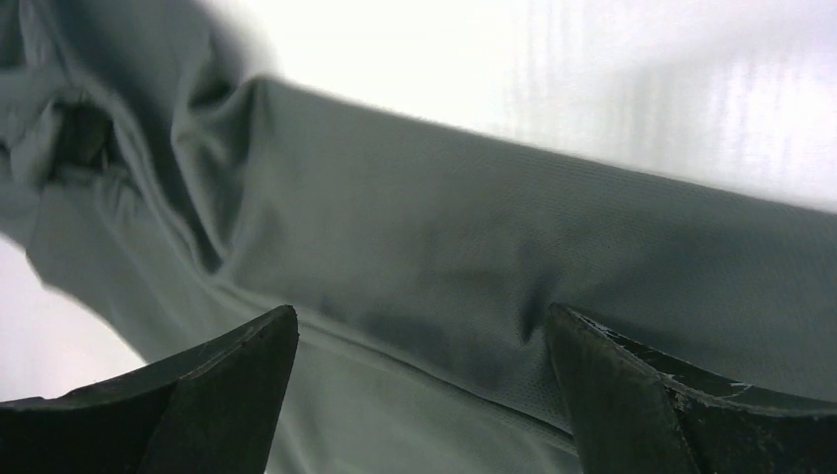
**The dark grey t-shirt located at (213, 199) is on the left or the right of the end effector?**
left

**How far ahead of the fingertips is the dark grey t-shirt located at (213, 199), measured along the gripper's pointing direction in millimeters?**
69

